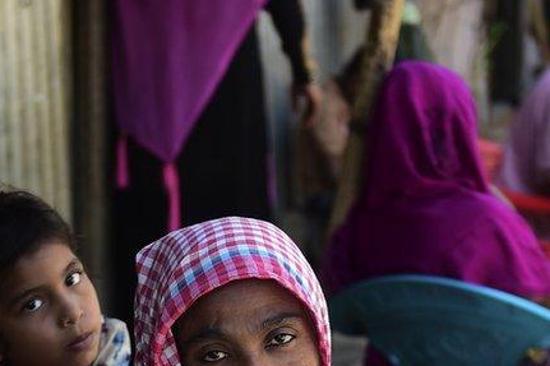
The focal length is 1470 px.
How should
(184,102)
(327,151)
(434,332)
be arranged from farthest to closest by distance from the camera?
(327,151), (184,102), (434,332)

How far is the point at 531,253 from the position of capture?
3.68 m

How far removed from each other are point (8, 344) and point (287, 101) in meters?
3.95

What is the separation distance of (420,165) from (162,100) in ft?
3.81

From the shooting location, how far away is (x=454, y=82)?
3.78 m

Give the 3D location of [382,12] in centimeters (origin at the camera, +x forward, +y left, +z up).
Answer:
(408, -30, 47)

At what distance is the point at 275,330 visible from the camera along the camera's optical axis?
199cm

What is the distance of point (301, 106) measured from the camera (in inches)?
229

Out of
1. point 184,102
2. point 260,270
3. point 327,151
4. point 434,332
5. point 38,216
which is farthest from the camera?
point 327,151

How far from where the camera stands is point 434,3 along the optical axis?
8.06m

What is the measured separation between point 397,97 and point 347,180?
1.26 ft

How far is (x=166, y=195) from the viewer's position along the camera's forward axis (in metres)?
4.71

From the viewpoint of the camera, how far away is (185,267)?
1960 mm

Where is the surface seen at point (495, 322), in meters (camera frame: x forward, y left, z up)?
(3.37, -0.51, -0.32)

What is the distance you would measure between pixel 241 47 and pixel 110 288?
92 cm

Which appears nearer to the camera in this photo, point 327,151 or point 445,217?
point 445,217

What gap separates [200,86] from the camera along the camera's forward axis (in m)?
4.58

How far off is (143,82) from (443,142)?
4.16 ft

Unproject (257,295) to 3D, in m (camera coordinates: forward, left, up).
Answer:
(1.97, 0.02, -0.15)

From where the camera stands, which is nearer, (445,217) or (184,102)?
(445,217)

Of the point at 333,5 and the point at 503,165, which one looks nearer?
the point at 503,165

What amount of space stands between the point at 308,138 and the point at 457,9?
261 centimetres

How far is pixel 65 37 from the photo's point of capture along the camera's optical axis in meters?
4.63
